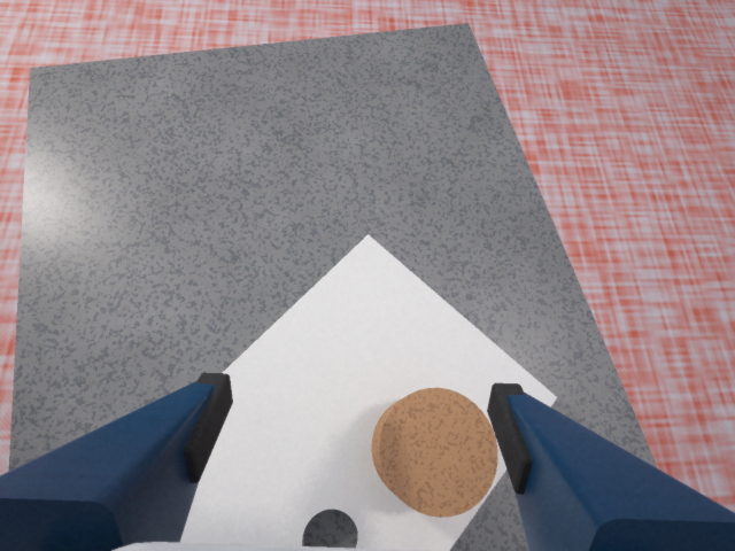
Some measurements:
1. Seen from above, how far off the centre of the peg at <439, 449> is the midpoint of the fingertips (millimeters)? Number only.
38
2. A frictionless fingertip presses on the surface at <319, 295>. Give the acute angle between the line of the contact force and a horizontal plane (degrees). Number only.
90
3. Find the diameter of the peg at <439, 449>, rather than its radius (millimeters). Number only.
47
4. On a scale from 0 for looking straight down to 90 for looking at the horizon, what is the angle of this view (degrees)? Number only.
21
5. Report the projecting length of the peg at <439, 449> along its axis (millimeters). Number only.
36
